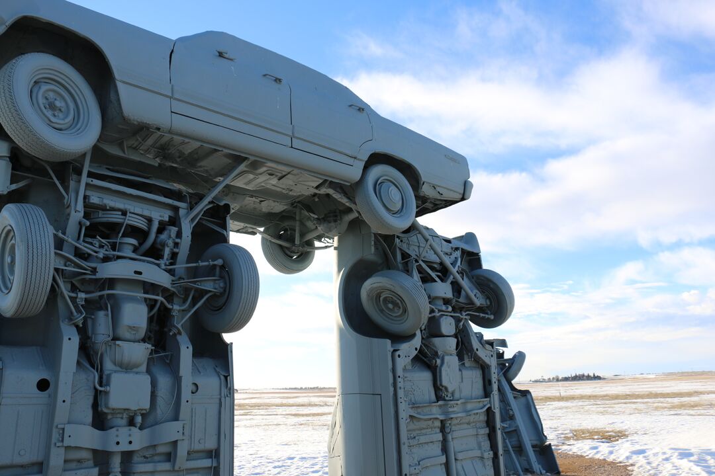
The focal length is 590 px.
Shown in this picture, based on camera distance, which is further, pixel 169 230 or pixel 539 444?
pixel 539 444

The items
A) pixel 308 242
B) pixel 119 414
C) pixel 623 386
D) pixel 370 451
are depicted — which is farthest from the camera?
pixel 623 386

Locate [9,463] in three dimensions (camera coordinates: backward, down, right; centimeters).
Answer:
(-506, 194, -299)

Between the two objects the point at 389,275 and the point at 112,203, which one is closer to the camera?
the point at 112,203

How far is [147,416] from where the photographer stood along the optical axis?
5984mm

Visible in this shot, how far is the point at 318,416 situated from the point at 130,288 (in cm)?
2427

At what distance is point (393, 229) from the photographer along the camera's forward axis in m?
8.48

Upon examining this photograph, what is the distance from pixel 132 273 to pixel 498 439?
23.1 feet

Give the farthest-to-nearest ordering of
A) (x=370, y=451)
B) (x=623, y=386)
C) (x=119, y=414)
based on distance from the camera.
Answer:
1. (x=623, y=386)
2. (x=370, y=451)
3. (x=119, y=414)

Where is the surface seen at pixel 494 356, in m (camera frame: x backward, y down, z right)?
(-10.90, 2.19, 2.55)

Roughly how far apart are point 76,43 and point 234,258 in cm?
277

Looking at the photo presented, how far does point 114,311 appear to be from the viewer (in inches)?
232

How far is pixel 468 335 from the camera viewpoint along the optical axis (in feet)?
34.0

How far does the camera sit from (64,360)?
17.7 feet

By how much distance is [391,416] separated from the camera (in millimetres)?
8430

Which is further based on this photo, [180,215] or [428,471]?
[428,471]

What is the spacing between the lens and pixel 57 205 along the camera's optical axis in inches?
242

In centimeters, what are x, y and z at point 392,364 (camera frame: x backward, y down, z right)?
(-871, 188, 52)

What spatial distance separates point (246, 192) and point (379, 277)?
241 cm

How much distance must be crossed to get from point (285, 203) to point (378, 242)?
1.67 metres

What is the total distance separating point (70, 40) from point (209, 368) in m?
3.81

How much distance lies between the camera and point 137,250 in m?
6.38

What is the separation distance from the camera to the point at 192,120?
20.7ft
